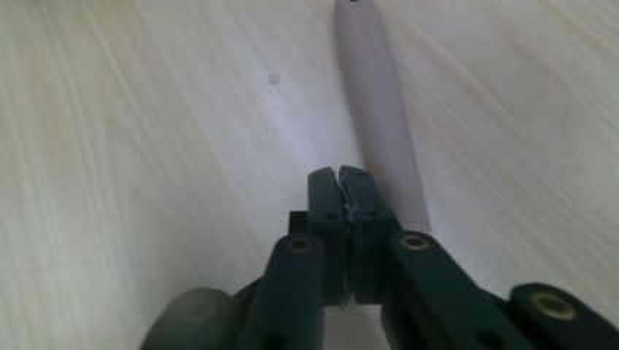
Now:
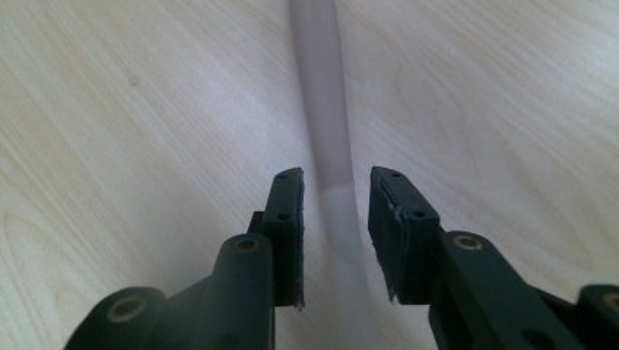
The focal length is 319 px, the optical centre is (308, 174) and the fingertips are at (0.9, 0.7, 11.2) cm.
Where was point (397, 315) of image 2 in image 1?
out of view
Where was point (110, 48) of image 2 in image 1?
[253, 43]
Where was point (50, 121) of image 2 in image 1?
[187, 105]
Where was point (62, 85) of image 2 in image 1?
[203, 72]
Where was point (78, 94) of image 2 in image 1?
[216, 82]
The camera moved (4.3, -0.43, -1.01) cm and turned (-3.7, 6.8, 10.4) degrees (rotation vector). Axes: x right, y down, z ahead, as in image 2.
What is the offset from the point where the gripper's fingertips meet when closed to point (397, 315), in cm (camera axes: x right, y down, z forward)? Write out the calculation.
Same point in image 1: out of view, so can't triangulate
Depth by eye ≈ 12.6 cm
Right of the camera = (x - centre x) × depth / focal length = (397 - 308) × 12.6 / 319 = 3.5 cm
Down from the camera = (y - centre y) × depth / focal length = (315 - 174) × 12.6 / 319 = 5.6 cm
From the fingertips = (right, down, depth) - fingertips = (3.5, 5.6, 12.6) - (0.9, 0.7, 11.2) = (2.6, 4.9, 1.4) cm
Between the fingers? no
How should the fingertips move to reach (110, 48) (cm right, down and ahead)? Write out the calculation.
Same point in image 1: (253, 43)
Lens distortion: small
Without the rotation = (253, 43) rotated by (3.7, -6.8, -10.4) degrees = (185, 30)
Parallax in x = 185 - 110 = 75 px
Pixels from centre = 185 - 308 = -123 px
Depth = (focal length × move right - pixels from centre × move ahead) / parallax = (319 × 4.3 - (-123) × (-1.01)) / 75 = (1371.7 - 124.23) / 75 = 1247.47 / 75 = 16.6 cm
Right of the camera ≈ -10.4 cm
Down from the camera ≈ -6.7 cm
From the fingertips = (right, down, depth) - fingertips = (-10.4, -6.7, 16.6) - (0.9, 0.7, 11.2) = (-11.3, -7.4, 5.4) cm
Between the fingers? no
